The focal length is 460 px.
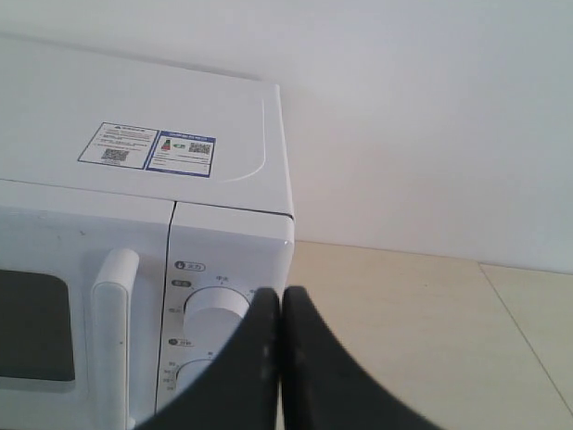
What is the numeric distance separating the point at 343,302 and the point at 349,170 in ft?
0.601

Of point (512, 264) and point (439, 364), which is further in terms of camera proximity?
point (512, 264)

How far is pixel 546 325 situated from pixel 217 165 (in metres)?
0.559

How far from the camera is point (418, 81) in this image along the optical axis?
1.864 feet

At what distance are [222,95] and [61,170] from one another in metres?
0.205

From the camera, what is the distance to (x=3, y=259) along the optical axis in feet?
0.949

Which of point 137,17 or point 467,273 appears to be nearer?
point 137,17

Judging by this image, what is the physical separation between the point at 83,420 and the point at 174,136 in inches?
9.92

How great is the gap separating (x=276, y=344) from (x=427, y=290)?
63.0 centimetres

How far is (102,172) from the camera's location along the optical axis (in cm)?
31.3

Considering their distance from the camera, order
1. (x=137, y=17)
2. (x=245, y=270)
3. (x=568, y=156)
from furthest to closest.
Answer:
1. (x=568, y=156)
2. (x=137, y=17)
3. (x=245, y=270)

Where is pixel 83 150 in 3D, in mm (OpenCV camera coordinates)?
(-148, -47, 333)

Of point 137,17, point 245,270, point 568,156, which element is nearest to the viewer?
point 245,270

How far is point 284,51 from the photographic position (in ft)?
1.761

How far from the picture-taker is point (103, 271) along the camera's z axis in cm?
27.2

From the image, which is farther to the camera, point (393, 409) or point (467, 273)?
point (467, 273)

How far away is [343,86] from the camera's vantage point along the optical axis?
568mm

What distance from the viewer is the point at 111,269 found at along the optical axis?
0.273 metres

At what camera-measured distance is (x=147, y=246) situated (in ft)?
0.942

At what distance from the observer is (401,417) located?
0.214 ft

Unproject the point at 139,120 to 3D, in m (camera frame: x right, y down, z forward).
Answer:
(-0.125, -0.080, 0.387)

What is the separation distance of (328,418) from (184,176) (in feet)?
0.918

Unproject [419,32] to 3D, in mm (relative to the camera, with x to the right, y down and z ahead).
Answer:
(156, -214, 533)
